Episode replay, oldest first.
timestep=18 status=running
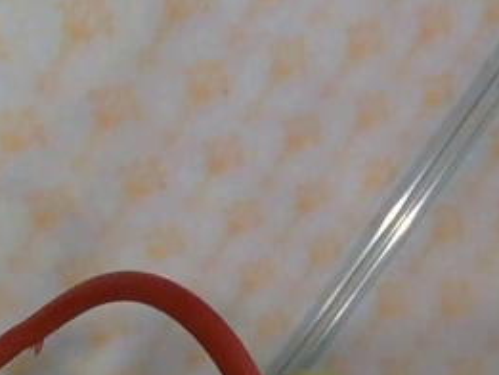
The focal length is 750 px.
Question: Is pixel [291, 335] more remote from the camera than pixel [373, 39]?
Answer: Yep

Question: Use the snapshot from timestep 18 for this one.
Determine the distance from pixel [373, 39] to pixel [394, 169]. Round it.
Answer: About 19 centimeters

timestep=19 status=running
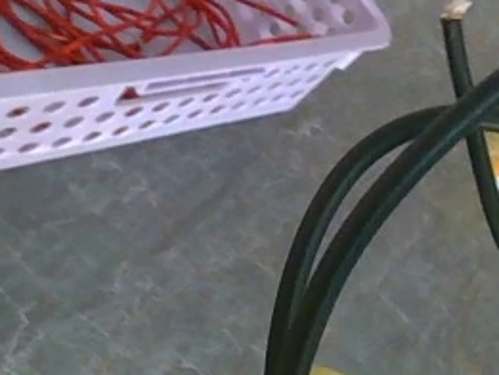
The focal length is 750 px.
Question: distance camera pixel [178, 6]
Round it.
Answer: About 42 centimeters

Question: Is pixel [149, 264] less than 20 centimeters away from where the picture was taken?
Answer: Nope

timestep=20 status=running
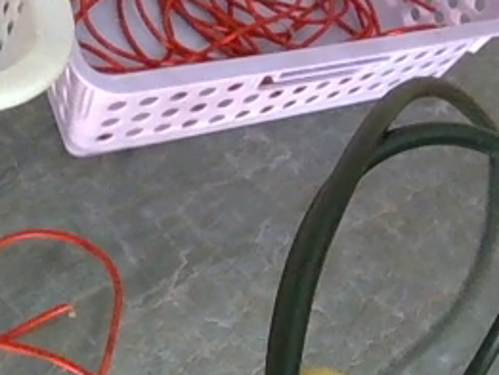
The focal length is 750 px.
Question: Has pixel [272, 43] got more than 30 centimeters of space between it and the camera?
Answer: Yep

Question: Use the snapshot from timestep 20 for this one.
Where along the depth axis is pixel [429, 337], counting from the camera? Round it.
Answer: About 39 centimeters

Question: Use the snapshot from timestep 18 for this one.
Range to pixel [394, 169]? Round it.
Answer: About 94 centimeters

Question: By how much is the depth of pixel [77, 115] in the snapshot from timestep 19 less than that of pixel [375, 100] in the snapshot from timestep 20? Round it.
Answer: 16 centimeters

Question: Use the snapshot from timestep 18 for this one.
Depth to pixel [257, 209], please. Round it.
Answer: About 87 centimeters

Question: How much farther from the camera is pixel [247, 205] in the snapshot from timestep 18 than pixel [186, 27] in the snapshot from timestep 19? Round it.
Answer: 46 centimeters

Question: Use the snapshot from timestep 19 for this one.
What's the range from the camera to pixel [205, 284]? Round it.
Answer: About 35 centimeters

